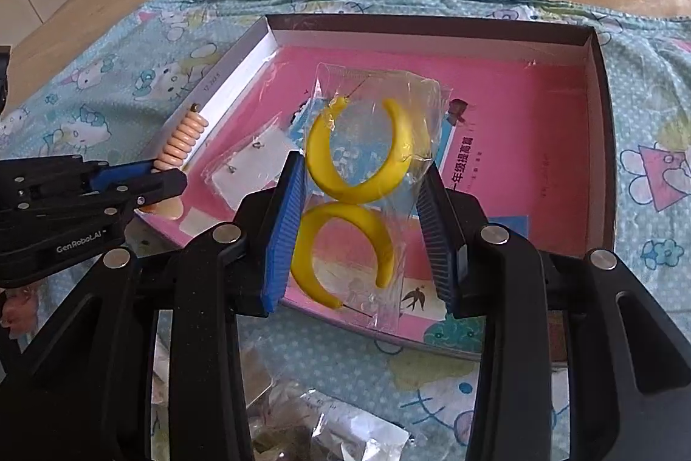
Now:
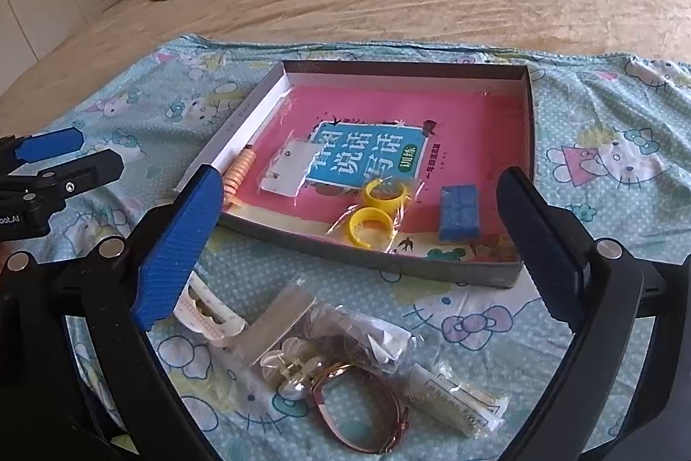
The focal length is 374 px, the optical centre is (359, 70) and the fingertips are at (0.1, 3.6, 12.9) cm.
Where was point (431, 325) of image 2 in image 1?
[439, 420]
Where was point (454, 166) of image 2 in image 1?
[491, 174]
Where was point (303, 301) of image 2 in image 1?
[259, 377]
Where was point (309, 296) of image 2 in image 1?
[266, 372]
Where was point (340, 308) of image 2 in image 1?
[308, 396]
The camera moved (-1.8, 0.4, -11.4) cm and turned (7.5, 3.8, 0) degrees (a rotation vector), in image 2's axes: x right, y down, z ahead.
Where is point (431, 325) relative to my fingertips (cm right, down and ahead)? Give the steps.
Same point in image 1: (439, 420)
Lens distortion: too large to triangulate
Estimated depth ≈ 20.8 cm
Right of the camera ≈ 4.9 cm
Down from the camera ≈ 17.3 cm
Offset = (right, down, depth) - fingertips = (4.9, 17.3, 20.8) - (0.1, 3.6, 12.9) = (4.8, 13.7, 7.9) cm
Between the fingers? no
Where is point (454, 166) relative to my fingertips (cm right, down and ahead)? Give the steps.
Same point in image 1: (491, 174)
Lens distortion: small
With the camera's turn undone = (491, 174) rotated by (-7.5, -3.8, 0) degrees = (469, 226)
Shift in y = 226 - 166 = 60 px
Pixels from centre = 226 - 70 = 156 px
Depth = (focal length · move down - pixels from centre · move ahead) / shift = (374 · 0.4 - 156 · (-11.4)) / 60 = (149.6 - (-1778.4)) / 60 = 1928 / 60 = 32.1 cm
Right of the camera ≈ 8.5 cm
Down from the camera ≈ 8.7 cm
Offset = (right, down, depth) - fingertips = (8.5, 8.7, 32.1) - (0.1, 3.6, 12.9) = (8.4, 5.1, 19.2) cm
Between the fingers? no
